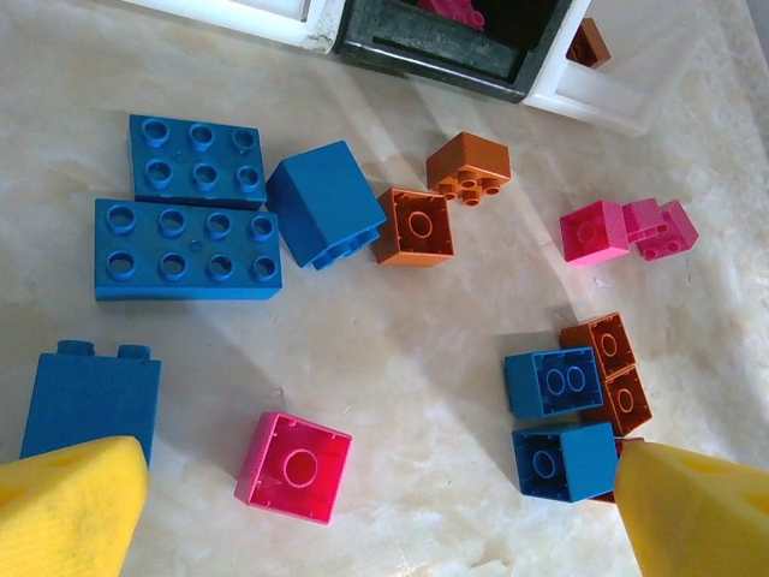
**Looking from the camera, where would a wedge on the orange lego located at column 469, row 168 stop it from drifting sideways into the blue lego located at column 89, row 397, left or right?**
Left.

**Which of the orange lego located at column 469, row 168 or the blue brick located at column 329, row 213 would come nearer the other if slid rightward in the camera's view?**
The blue brick.

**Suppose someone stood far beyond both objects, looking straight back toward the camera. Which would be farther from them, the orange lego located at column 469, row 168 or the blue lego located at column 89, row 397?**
The blue lego.

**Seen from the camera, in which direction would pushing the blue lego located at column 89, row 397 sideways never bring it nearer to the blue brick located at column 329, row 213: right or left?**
Left.

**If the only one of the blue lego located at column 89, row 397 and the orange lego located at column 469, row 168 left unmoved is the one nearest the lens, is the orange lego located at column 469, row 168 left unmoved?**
No.

